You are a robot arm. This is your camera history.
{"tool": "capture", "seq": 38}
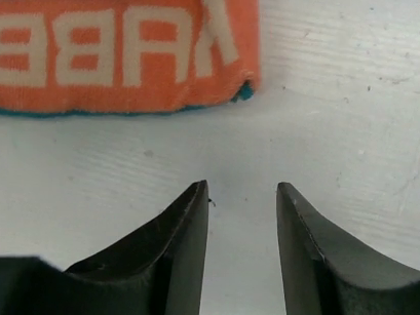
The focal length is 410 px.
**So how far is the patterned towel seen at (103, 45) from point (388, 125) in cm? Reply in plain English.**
The distance separating the patterned towel seen at (103, 45) and point (388, 125) is roughly 15.7 cm.

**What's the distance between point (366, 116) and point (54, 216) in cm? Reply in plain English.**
The segment joining point (366, 116) and point (54, 216) has a length of 19.2 cm.

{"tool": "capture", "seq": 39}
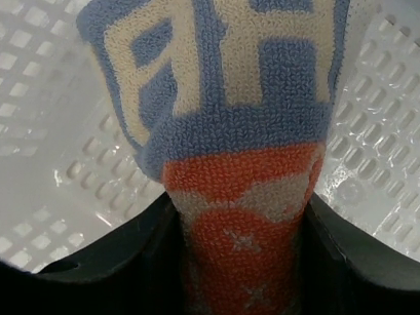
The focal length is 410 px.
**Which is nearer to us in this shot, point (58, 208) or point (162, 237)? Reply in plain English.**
In this photo, of point (58, 208) and point (162, 237), the one closer to the camera is point (162, 237).

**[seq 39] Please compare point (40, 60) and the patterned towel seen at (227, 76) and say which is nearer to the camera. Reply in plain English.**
From the camera's viewpoint, the closer of point (40, 60) and the patterned towel seen at (227, 76) is the patterned towel seen at (227, 76).

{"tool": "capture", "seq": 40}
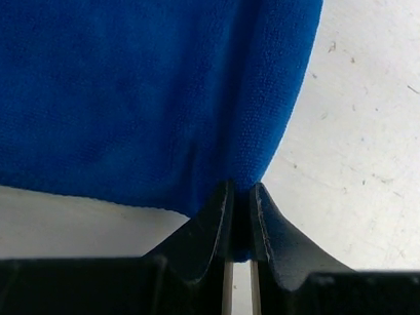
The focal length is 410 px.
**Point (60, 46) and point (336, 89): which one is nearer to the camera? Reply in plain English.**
When point (60, 46) and point (336, 89) are compared by distance to the camera, the closer is point (60, 46).

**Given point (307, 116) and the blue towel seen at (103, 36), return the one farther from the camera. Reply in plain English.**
Of the pair point (307, 116) and the blue towel seen at (103, 36), the one farther out is point (307, 116).

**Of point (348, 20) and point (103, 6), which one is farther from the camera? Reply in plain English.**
Comparing how far point (103, 6) and point (348, 20) are from the camera, the farther is point (348, 20).

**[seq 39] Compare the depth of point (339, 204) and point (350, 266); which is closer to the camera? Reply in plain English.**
Comparing point (339, 204) with point (350, 266), the nearer to the camera is point (350, 266).

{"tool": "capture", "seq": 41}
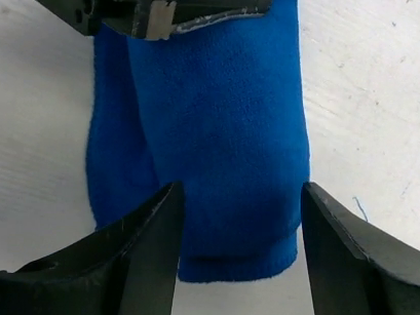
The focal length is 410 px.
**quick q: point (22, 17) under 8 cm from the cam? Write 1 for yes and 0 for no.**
0

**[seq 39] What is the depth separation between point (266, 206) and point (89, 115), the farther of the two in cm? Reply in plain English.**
The depth of point (89, 115) exceeds that of point (266, 206) by 12.3 cm.

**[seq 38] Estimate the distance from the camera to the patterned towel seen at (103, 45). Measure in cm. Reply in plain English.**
The image puts the patterned towel seen at (103, 45) at a depth of 21.3 cm.

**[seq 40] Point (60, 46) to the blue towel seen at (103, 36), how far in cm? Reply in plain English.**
The vector from point (60, 46) to the blue towel seen at (103, 36) has a length of 1.7 cm.

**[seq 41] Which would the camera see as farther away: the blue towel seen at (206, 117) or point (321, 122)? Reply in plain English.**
For the blue towel seen at (206, 117) versus point (321, 122), the deeper object is point (321, 122).

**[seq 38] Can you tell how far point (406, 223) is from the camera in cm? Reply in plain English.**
Point (406, 223) lies at roughly 21.8 cm from the camera.

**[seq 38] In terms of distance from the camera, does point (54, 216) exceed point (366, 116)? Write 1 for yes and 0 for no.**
1

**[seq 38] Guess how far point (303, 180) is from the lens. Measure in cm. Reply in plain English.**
Measured from the camera, point (303, 180) is 22.4 cm away.

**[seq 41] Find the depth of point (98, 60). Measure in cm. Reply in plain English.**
Seen from the camera, point (98, 60) lies at a depth of 20.1 cm.

